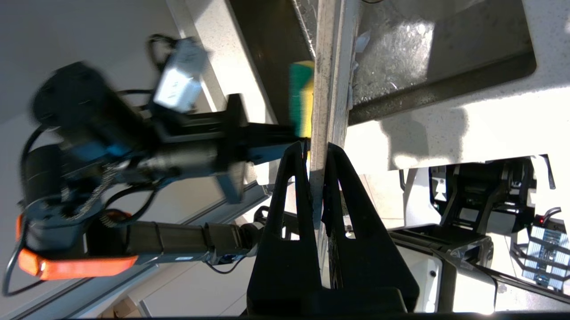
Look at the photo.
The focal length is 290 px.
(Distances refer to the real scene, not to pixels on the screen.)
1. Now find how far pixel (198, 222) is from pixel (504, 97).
72.5 cm
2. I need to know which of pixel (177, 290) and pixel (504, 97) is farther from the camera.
pixel (177, 290)
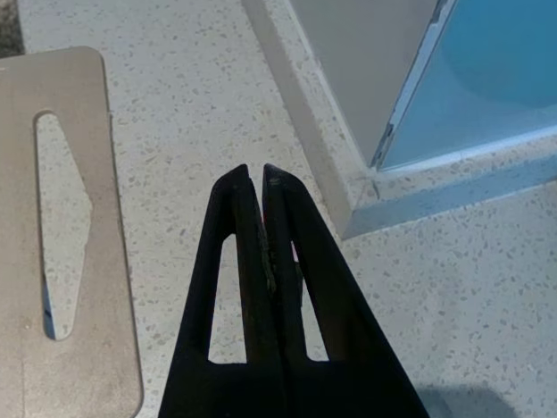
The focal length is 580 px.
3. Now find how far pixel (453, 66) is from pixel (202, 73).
23.4 cm
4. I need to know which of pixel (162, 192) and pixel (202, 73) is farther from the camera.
pixel (202, 73)
